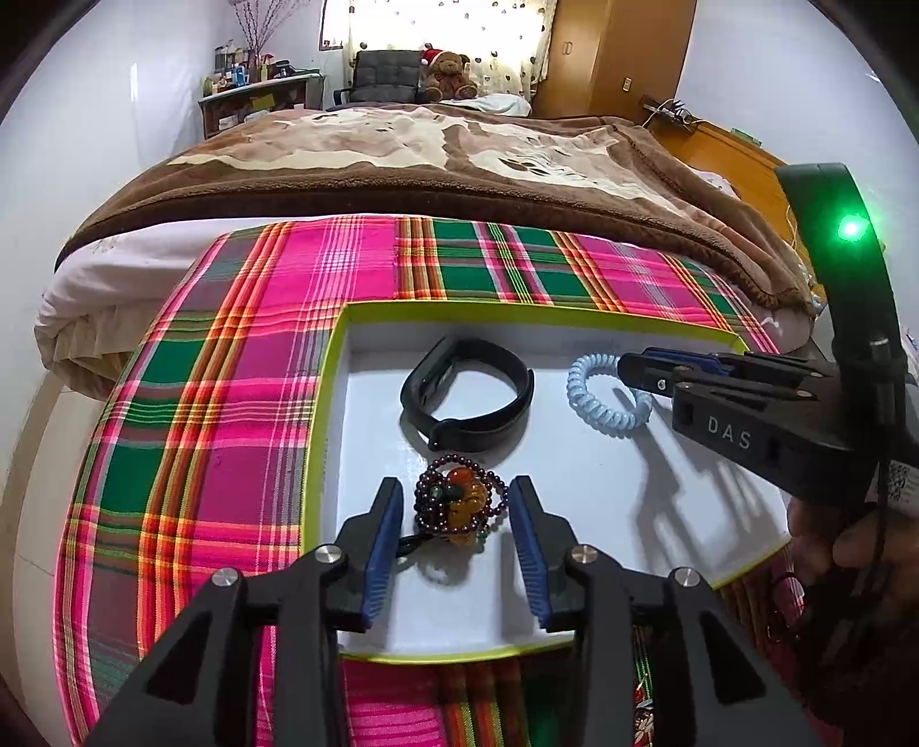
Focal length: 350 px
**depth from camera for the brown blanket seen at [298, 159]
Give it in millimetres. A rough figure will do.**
528

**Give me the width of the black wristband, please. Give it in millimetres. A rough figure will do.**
51

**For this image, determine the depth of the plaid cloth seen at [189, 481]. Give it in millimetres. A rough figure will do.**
126

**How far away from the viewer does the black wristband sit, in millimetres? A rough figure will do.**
143

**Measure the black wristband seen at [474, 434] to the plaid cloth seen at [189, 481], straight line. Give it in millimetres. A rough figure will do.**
133

